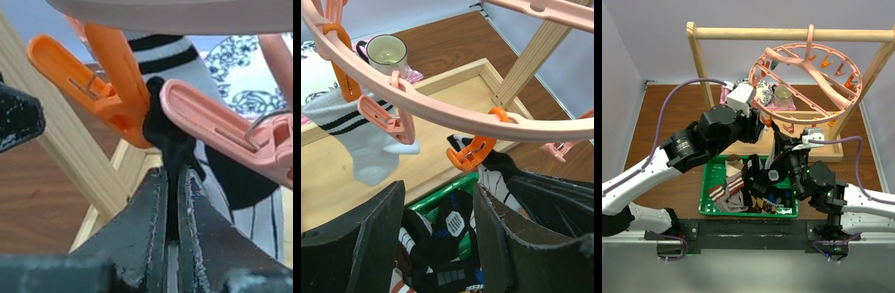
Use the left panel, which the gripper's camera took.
Depth of pixel (199, 43) from the viewer? Tell me briefly. -> The range from the camera to pixel (199, 43) is 79.3 cm.
Guess how far the black sock at pixel (234, 182) is from the lens. Answer in a sentence. -> The range from the camera to the black sock at pixel (234, 182) is 17.5 cm.
Could you check which is nearer to the camera, pixel (226, 57) or the orange clips at pixel (92, 87)? Answer in a sentence. -> From the camera's viewpoint, the closer of pixel (226, 57) and the orange clips at pixel (92, 87) is the orange clips at pixel (92, 87).
how much farther is pixel (19, 191) compared to pixel (14, 289)
Answer in a sentence. -> Pixel (19, 191) sits deeper in the scene than pixel (14, 289), by 66.6 cm.
So how far away from us is pixel (216, 140) in this picture? Tell me briefly. -> The camera is separated from pixel (216, 140) by 14.5 cm.
